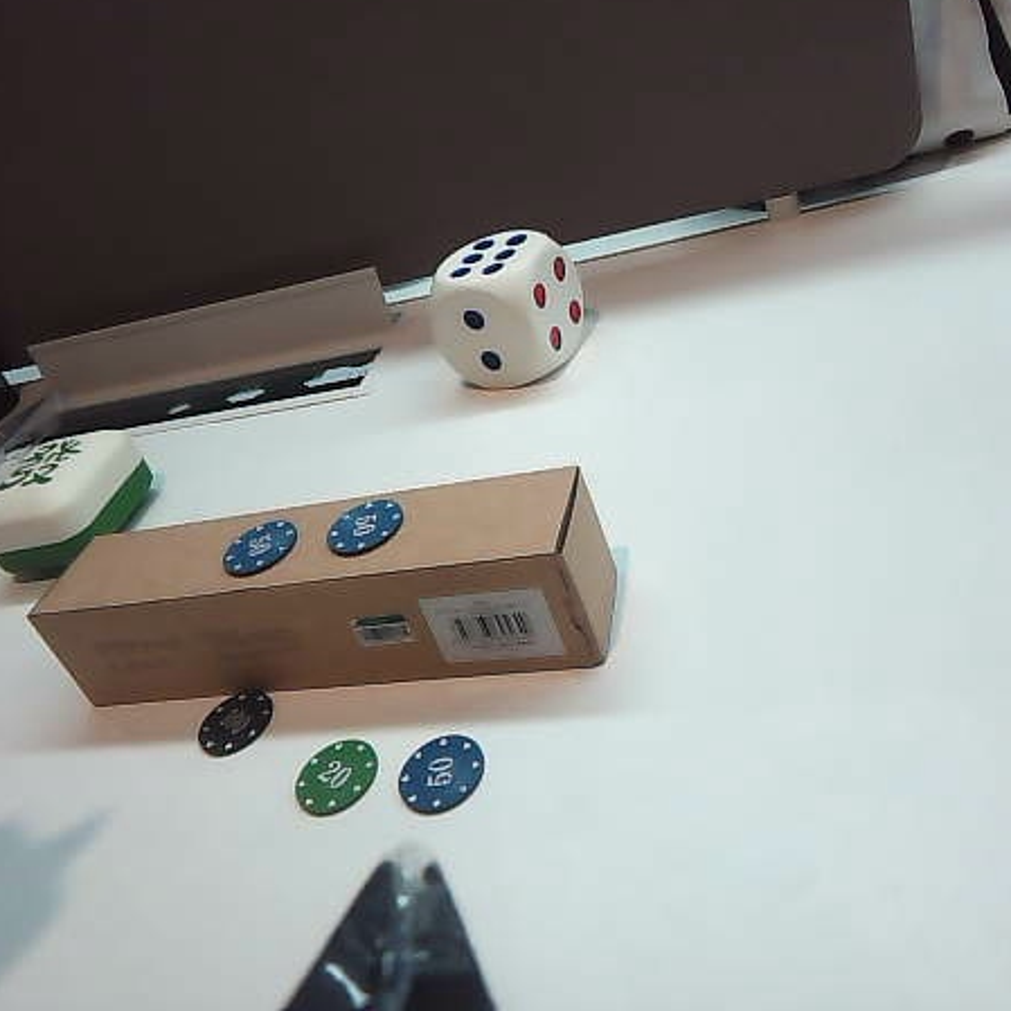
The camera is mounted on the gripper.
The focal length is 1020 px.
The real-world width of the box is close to 9.2 cm.
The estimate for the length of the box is 30.1 cm.
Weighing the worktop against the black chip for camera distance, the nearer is the worktop.
